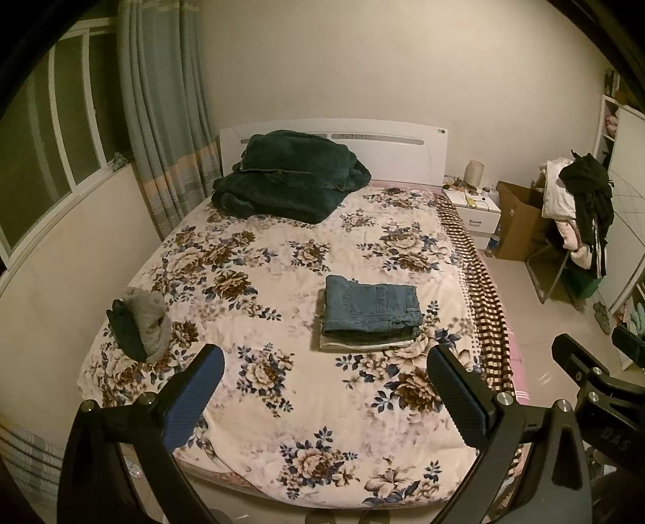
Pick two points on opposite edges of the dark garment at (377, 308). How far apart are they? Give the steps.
Actual span ≈ 28.7 cm
Endpoints: (325, 305), (420, 311)
Apparent span = √((420 − 325)² + (311 − 305)²) = 95 px
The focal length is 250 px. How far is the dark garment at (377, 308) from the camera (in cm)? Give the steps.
Depth = focal length × actual span ÷ apparent span = 250 × 28.7 ÷ 95 = 75.5 cm
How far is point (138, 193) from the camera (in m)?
1.13
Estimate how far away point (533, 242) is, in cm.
153.5
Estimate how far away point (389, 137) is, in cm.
155.9
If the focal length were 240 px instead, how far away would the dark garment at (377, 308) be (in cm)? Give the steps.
Depth = focal length × actual span ÷ apparent span = 240 × 28.7 ÷ 95 = 72.5 cm
